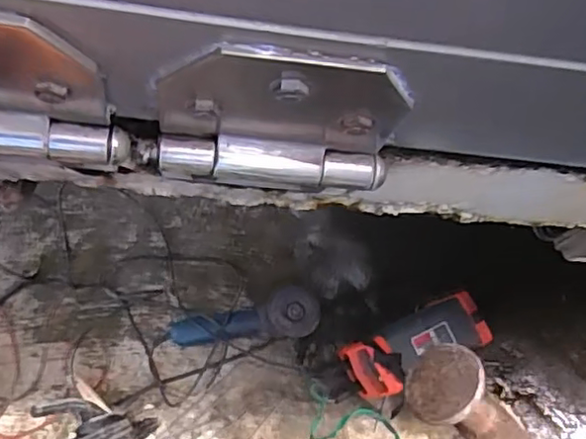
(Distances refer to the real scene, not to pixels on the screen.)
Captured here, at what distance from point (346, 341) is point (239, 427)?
0.898ft

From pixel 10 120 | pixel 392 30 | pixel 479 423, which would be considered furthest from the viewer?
pixel 479 423

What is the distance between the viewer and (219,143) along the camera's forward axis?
28.7cm

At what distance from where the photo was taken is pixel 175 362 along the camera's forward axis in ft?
4.08

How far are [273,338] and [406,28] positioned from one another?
1085 millimetres

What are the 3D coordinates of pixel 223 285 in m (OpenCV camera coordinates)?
(-0.143, 0.134, 1.291)

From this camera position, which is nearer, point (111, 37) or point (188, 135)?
point (111, 37)

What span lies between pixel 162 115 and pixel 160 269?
104.5 centimetres

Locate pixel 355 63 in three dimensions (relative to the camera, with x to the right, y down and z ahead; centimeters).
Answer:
(2.2, -5.5, 22.4)

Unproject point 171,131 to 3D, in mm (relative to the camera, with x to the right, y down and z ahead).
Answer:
(-55, -40, 285)

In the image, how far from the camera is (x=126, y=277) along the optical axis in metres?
1.28

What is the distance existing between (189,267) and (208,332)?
0.16 m

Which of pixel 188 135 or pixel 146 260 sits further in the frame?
pixel 146 260

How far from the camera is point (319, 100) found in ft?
0.82

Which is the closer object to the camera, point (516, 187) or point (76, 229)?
point (516, 187)

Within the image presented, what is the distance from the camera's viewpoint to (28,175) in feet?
1.13

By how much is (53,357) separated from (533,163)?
116.0 centimetres

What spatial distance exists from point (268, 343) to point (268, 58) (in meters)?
1.07

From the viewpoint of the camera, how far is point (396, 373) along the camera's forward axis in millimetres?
1123

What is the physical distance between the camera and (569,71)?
0.751 feet

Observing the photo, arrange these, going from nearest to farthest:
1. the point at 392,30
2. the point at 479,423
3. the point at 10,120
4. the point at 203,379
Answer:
the point at 392,30, the point at 10,120, the point at 479,423, the point at 203,379

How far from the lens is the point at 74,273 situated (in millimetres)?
1295

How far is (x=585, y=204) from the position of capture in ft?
1.20
